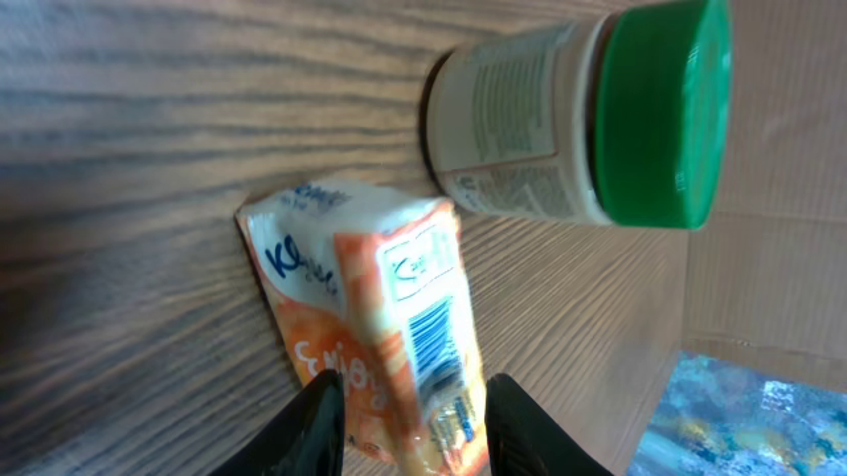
<question>In gripper-forward terms, how far away is the green-lidded jar from the tips?</question>
<answer>4.8 centimeters</answer>
<question>How far left or right should I steer the arm to line up with the orange Kleenex tissue pack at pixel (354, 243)?</question>
<answer>left: 1.2 centimeters</answer>
<question>Which way is the green-lidded jar from the fingertips, left or right, and how far?</question>
<answer>right: 4.2 centimeters</answer>
<question>Please tell me the depth of the orange Kleenex tissue pack as seen from the camera.</question>
<answer>7.8 centimeters</answer>
